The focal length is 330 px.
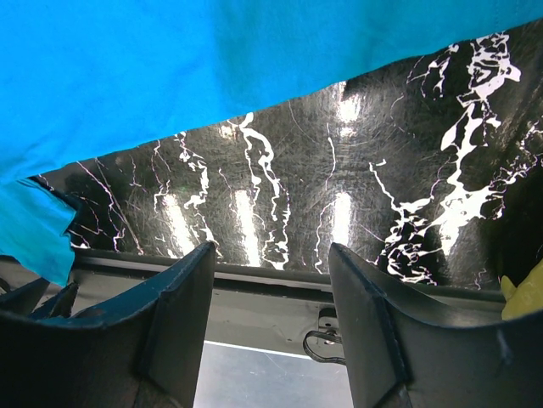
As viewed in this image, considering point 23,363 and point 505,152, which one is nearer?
point 23,363

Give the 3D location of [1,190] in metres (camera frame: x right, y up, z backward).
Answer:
(-0.249, 0.015, -0.299)

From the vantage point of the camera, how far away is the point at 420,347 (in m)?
0.059

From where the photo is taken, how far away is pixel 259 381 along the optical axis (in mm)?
492

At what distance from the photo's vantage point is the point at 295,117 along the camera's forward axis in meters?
0.201

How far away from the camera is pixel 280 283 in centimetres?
32.3

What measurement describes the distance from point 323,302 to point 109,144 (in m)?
0.234

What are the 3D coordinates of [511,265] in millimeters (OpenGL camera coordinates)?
(179, -44, -249)

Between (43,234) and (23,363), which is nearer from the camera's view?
(23,363)

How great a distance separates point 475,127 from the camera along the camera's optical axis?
0.184 meters

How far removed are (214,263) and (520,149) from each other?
18.2 cm

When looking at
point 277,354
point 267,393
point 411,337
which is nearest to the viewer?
point 411,337

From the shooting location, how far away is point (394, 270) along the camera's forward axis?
0.277 meters

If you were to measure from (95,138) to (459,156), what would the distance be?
0.794 ft

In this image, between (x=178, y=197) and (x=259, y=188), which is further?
(x=178, y=197)

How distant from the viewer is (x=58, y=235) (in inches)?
12.91

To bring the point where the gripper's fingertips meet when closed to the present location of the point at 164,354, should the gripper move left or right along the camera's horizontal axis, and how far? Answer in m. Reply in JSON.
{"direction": "left", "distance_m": 0.026}

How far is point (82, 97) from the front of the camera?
0.707 feet

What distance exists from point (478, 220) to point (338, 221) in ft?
0.314

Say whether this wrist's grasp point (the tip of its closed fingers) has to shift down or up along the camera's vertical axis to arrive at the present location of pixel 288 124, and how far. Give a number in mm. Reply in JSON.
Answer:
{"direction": "up", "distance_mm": 71}

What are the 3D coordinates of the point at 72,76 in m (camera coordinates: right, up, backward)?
(-0.128, 0.083, -0.207)

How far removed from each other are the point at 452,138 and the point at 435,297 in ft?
0.524

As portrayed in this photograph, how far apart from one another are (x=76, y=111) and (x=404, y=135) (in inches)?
8.45

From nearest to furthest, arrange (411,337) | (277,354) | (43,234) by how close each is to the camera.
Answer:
(411,337) < (43,234) < (277,354)

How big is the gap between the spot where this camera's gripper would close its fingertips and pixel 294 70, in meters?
0.098

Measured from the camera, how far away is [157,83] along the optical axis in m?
0.199

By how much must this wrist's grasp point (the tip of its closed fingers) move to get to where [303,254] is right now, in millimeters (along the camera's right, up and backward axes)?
(26, -21, -136)
